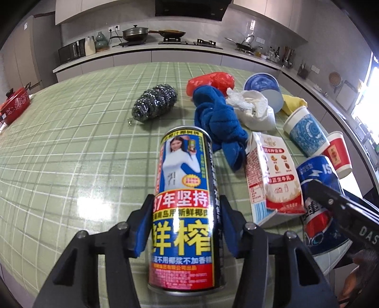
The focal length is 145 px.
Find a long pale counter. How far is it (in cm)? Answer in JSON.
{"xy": [147, 51], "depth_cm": 109.8}
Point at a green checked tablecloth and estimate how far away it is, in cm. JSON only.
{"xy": [71, 146], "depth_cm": 15.3}
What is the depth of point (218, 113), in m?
0.145
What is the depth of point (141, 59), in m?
1.162
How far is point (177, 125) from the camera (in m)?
0.194
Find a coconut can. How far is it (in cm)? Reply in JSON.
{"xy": [184, 201], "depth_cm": 8.4}
